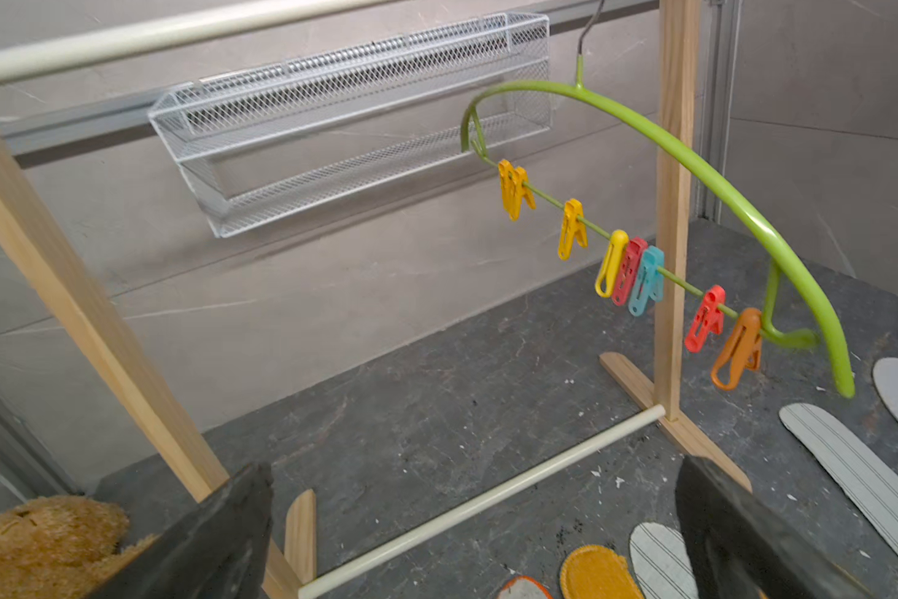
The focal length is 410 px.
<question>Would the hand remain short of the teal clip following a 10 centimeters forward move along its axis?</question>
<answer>Yes</answer>
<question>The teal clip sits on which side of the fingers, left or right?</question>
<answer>right</answer>
